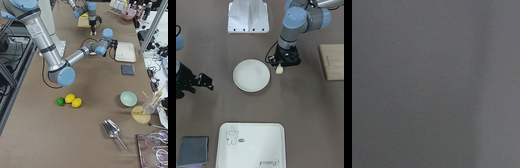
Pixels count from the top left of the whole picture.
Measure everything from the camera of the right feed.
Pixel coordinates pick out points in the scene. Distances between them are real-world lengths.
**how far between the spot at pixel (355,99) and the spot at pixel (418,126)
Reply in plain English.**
Looks like 1.6 inches.

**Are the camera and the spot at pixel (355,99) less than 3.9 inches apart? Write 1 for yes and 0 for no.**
0

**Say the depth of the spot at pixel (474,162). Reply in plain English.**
8.5 inches or so.

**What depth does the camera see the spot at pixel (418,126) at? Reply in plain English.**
8.7 inches from the camera.

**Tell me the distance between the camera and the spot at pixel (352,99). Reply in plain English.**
Roughly 9.0 inches from the viewpoint.

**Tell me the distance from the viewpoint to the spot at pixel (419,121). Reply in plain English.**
Its depth is about 8.7 inches.

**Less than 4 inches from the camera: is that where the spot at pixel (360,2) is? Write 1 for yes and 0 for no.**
0

